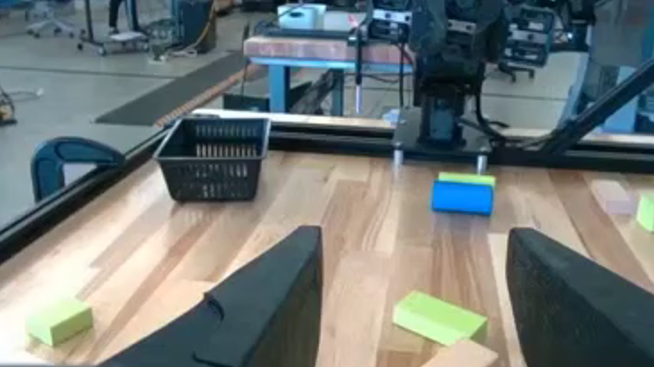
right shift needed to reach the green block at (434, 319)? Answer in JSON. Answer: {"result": true}
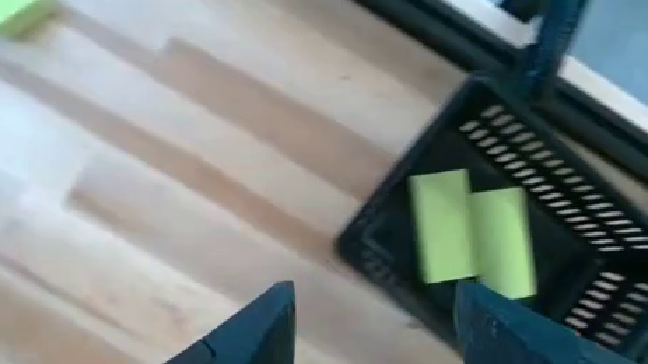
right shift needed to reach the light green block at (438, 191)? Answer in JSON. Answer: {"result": true}
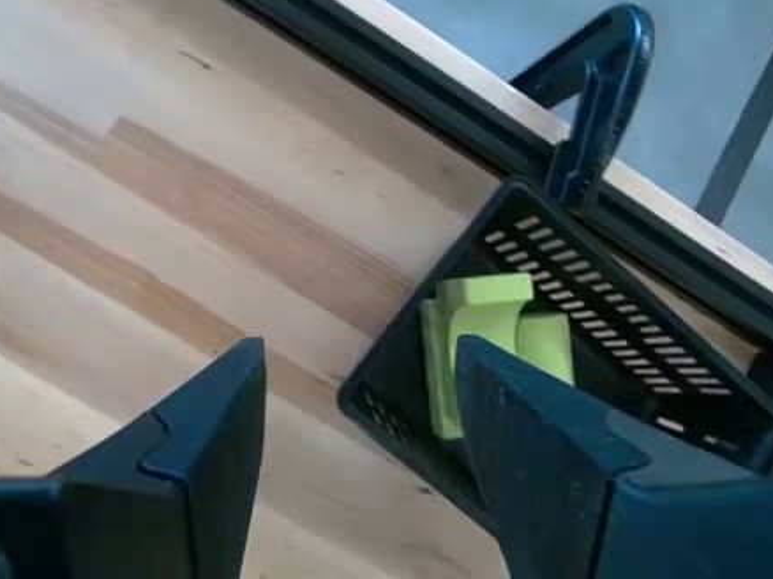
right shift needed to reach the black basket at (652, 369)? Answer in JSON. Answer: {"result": true}
